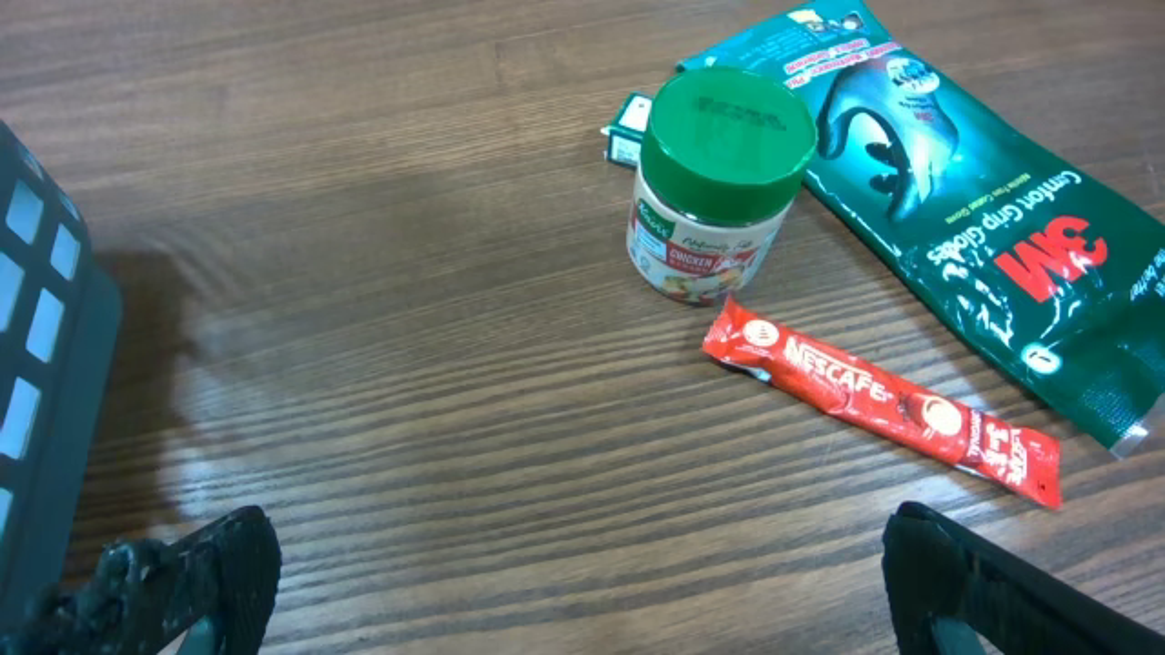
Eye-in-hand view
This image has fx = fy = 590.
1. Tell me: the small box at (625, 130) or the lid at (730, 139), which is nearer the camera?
the lid
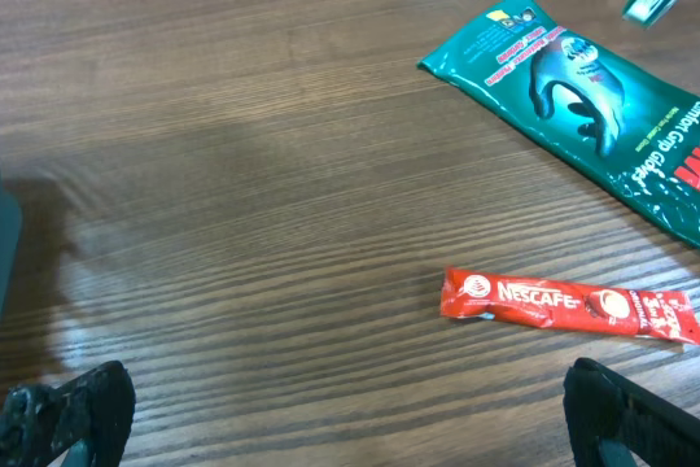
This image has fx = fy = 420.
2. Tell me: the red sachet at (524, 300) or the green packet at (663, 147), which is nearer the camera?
the red sachet
